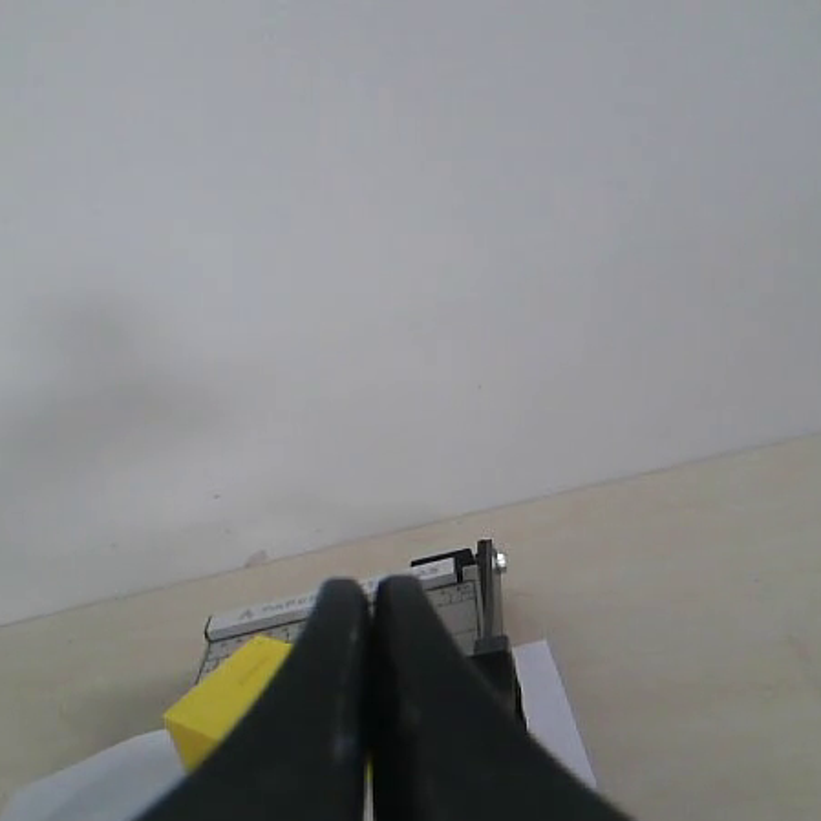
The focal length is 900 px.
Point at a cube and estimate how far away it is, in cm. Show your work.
Position in the image: (222, 704)
Edges: (176, 744), (279, 640)
Span in the image = √((279 - 176)² + (744 - 640)²) = 146 px
Real span ≈ 6.4 cm
Distance from the camera = focal length · real span / span in the image = 900 · 6.4 / 146 = 39.5 cm
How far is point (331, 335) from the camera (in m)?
0.653
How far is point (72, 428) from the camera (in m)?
0.699
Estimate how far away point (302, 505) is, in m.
0.712
